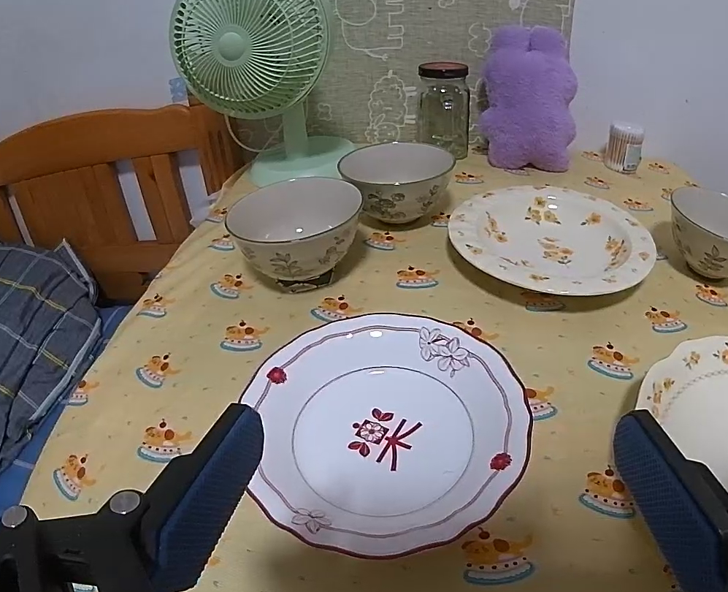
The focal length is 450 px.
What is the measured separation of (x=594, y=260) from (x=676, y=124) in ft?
1.47

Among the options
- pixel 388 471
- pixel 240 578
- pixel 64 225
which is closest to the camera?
pixel 240 578

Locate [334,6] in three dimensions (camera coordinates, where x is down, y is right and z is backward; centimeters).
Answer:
(-44.0, -6.3, -58.8)

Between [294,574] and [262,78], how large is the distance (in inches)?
19.03

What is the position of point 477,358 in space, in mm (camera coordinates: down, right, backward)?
(41, 74, -285)

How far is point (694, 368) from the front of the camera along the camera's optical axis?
9.96 inches

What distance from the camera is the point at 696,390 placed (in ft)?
0.81

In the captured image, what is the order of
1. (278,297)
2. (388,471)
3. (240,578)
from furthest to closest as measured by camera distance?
(278,297), (388,471), (240,578)

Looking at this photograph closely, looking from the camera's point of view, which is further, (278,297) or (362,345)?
(278,297)

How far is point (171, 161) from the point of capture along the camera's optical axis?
2.500 ft

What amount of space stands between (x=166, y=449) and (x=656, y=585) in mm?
316

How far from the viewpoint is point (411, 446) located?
0.27 meters

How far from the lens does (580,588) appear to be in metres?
0.18

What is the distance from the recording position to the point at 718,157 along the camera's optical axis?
0.60m

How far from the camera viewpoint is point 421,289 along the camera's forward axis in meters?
0.39

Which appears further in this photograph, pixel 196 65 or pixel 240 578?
pixel 196 65

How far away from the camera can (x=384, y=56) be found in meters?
0.63

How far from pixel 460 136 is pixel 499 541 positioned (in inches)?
21.35

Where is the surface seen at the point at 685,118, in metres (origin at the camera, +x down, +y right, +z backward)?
(-0.309, 0.541, -0.581)

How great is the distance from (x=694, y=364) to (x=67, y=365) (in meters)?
0.96

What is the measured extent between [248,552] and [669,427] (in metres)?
0.27

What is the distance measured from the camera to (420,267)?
0.42m

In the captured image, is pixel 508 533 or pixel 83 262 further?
pixel 83 262
